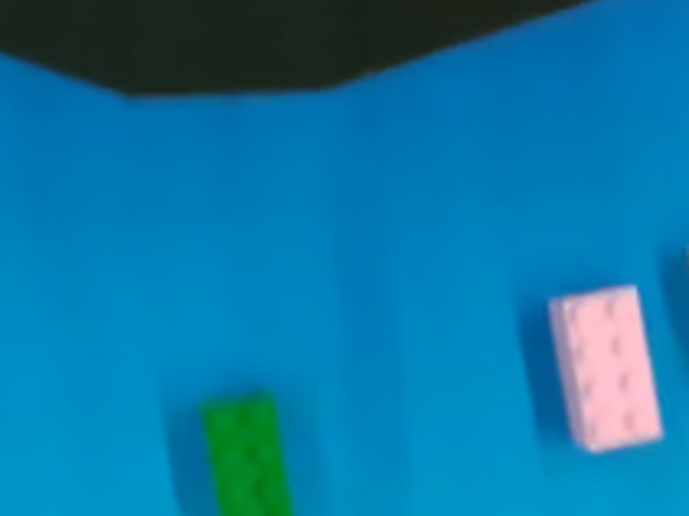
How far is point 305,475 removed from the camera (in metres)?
0.328

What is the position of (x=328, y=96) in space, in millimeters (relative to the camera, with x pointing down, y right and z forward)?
(-35, -4, 325)

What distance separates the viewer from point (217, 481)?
0.316 meters

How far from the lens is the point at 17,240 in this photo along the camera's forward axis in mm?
315

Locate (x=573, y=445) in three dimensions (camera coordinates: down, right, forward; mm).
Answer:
(42, 50, 338)

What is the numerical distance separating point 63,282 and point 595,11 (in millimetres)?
130

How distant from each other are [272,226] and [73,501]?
2.94 inches

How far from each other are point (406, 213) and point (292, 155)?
0.093 feet

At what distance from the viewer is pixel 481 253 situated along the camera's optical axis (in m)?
0.332

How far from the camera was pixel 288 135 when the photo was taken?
12.77 inches

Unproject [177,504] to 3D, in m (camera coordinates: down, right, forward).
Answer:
(0.054, -0.036, 0.323)

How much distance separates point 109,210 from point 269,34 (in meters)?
0.052

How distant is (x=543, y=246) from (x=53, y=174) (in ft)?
0.357

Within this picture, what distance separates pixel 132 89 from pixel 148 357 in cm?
5.9

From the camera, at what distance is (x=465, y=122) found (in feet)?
1.085

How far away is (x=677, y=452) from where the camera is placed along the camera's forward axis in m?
0.342

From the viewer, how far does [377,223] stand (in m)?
0.328

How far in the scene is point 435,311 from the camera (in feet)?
1.087
